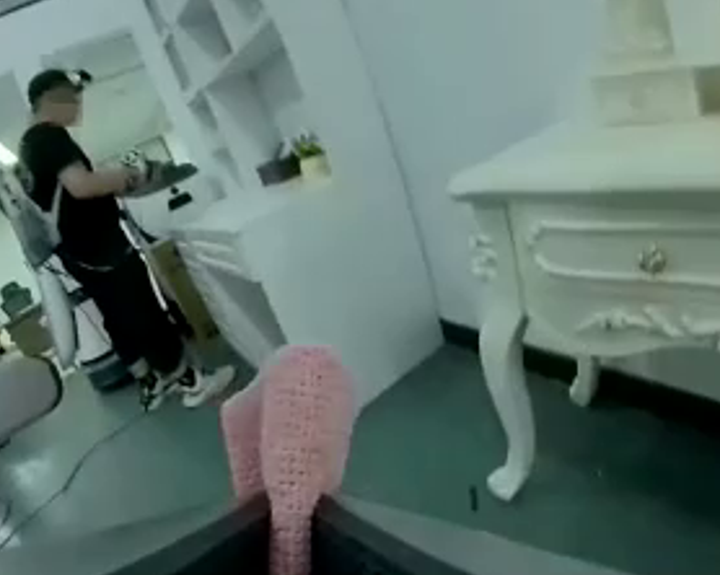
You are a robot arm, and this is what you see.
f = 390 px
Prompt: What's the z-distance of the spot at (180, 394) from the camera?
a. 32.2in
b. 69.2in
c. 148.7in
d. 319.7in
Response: b. 69.2in

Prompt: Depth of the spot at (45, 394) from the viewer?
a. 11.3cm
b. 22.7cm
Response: a. 11.3cm

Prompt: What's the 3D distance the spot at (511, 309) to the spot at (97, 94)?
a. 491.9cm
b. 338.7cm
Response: a. 491.9cm

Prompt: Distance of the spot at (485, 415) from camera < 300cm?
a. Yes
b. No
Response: a. Yes

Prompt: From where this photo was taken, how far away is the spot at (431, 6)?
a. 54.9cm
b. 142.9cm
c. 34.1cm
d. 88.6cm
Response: d. 88.6cm

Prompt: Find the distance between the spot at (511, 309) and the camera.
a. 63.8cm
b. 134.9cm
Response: a. 63.8cm

